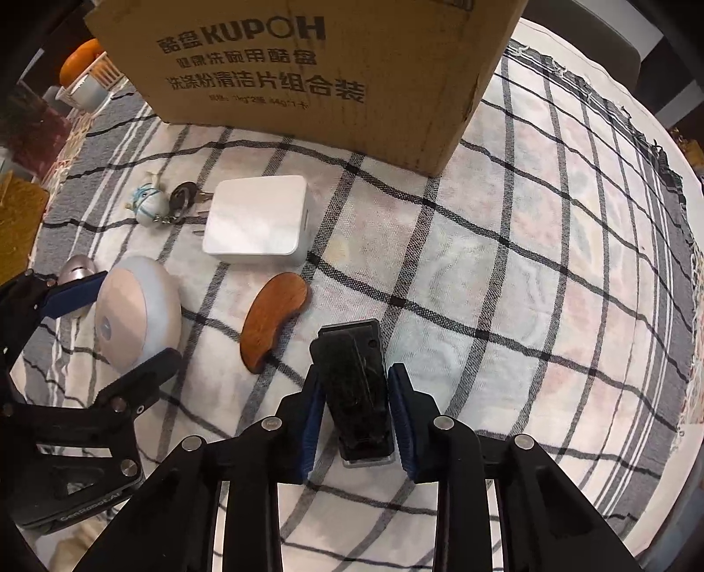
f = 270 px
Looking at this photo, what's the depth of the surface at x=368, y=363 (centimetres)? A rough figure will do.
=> around 11 cm
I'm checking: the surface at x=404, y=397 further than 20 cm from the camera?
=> no
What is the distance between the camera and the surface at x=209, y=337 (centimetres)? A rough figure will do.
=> around 14 cm
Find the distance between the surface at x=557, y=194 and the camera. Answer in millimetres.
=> around 147 mm
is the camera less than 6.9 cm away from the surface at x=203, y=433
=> no
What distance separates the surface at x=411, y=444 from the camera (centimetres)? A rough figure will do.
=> around 7 cm
